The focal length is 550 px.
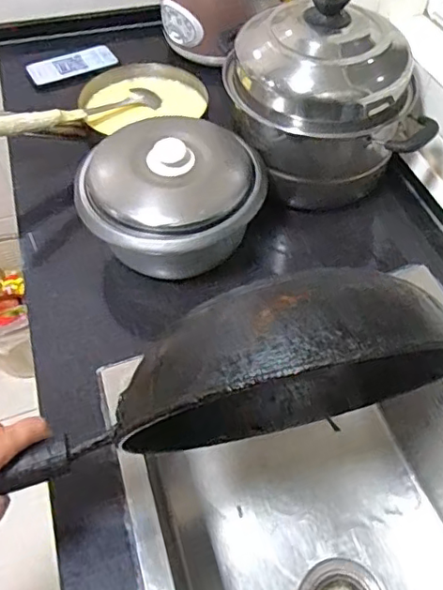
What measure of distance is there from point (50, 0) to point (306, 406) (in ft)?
2.881

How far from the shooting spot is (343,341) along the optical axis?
37.1 centimetres

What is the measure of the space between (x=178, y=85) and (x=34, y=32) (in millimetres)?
366

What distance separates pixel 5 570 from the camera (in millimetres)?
1190

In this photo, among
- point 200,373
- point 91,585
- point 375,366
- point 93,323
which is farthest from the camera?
point 93,323

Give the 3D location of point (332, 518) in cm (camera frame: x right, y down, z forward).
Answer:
(15.0, 28.5, 75.8)

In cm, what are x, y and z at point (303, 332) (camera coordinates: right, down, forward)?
(5.7, 2.3, 37.7)

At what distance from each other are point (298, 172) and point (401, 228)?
179 millimetres

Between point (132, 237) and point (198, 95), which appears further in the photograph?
point (198, 95)

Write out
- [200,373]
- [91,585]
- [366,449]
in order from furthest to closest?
[366,449] → [91,585] → [200,373]

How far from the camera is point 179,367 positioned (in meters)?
0.417

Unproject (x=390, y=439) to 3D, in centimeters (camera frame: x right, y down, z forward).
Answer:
(24.7, 20.2, 80.5)

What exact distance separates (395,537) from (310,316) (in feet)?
1.638

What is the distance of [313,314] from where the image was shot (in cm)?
38.3

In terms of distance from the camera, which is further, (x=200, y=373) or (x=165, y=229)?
(x=165, y=229)

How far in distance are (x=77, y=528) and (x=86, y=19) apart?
901 mm

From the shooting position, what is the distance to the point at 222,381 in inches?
14.88

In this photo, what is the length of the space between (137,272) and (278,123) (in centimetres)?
26.7

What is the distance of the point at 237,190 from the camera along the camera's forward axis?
2.197 feet

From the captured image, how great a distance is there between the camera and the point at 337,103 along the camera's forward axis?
64.1 centimetres

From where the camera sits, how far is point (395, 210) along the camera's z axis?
0.784m

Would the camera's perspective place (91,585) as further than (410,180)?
No

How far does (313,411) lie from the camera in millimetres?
640
